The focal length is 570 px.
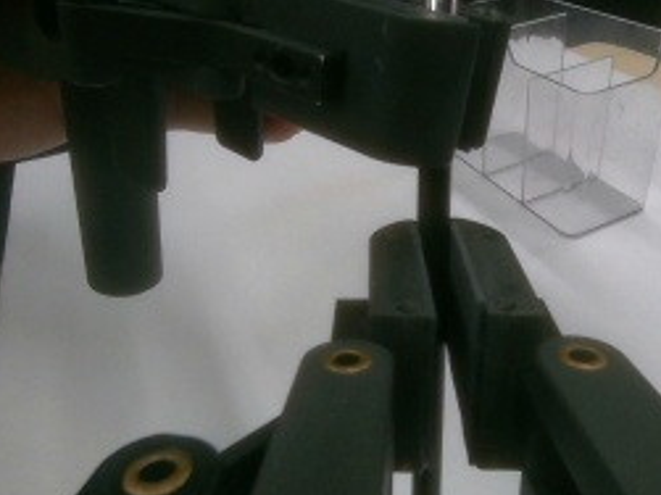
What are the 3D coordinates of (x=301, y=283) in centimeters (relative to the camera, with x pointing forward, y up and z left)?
(31.2, -1.9, 1.5)

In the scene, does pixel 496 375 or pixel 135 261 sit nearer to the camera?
pixel 496 375

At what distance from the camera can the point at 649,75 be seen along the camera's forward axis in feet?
0.87

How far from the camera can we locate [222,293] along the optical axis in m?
0.32

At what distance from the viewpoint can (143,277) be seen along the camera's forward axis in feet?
0.64

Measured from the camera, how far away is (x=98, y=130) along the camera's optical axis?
0.17m

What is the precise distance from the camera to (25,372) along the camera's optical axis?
0.953ft

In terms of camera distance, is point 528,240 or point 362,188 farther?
point 362,188

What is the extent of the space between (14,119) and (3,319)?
180 millimetres

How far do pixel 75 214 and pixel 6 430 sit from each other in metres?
0.18

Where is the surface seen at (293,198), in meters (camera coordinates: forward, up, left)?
(0.381, 0.032, 0.023)

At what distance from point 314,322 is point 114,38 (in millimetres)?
202

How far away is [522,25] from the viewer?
316 millimetres

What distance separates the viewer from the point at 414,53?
0.08 meters

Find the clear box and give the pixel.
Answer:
(570, 111)

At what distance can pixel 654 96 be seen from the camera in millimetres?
271

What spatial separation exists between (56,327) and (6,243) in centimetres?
10.7

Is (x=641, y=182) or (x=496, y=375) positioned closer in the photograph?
(x=496, y=375)
